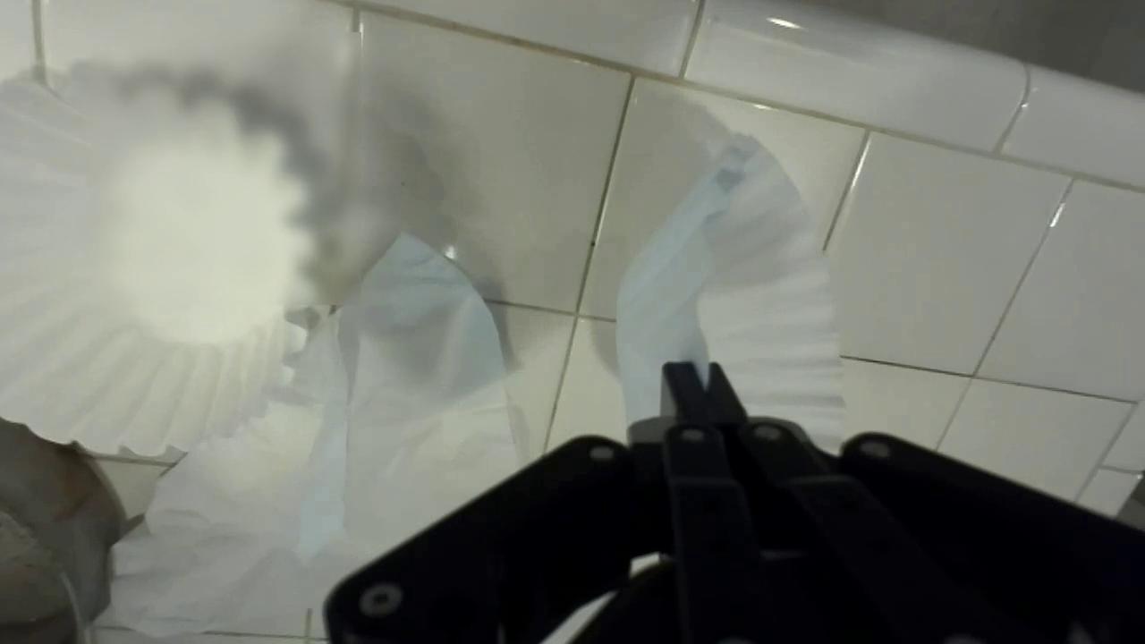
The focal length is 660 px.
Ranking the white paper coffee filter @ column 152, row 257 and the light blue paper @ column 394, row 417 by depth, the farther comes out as the light blue paper.
